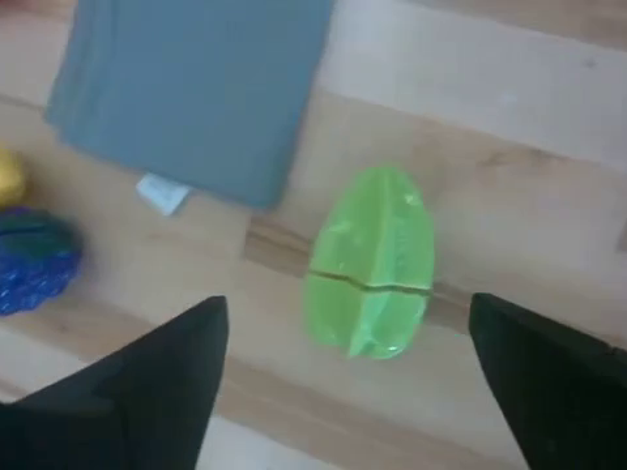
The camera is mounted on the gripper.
1. whats closer to the camera the green ribbed toy at x=367, y=285 or the grey cloth
[A] the green ribbed toy
[B] the grey cloth
A
2. Give an estimate of the distance between the grey cloth at x=182, y=90 and the green ribbed toy at x=367, y=285.
[A] 35.7 inches
[B] 18.3 inches
[C] 9.3 inches
[D] 4.8 inches
D
3. Guess the length of the green ribbed toy at x=367, y=285.
[A] 3.0 inches
[B] 6.0 inches
[C] 11.8 inches
[D] 1.5 inches
A
4. Tell me if the green ribbed toy at x=367, y=285 would slide into a 1 inch opening without touching the sides.
[A] No
[B] Yes
A
